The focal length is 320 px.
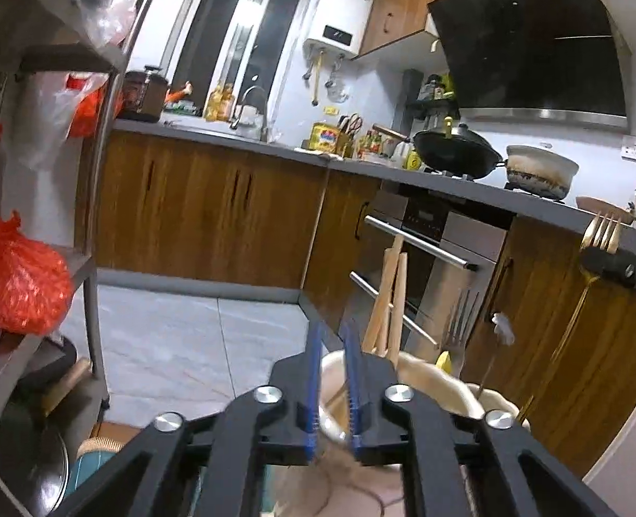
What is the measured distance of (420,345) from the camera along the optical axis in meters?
0.822

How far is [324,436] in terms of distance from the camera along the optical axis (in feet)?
0.339

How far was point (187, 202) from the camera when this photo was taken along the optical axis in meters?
1.353

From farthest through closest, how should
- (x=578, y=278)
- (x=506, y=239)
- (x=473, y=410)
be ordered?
(x=506, y=239), (x=578, y=278), (x=473, y=410)

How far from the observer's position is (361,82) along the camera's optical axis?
185.2cm

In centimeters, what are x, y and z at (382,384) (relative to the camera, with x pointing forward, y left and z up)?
(8.9, -1.9, -3.8)

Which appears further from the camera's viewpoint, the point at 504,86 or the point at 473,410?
the point at 504,86

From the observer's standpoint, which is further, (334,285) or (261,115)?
(261,115)

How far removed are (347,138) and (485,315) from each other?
4.842ft

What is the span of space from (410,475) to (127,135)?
59.36 inches

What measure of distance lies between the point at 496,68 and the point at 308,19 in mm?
1289

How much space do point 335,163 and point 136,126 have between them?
92.2cm

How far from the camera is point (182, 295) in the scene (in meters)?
1.483

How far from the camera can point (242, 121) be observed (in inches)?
68.39

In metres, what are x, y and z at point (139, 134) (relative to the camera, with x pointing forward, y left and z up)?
(1.171, 0.783, 0.536)

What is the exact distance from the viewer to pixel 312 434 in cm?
7.0

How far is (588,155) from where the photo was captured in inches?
32.00
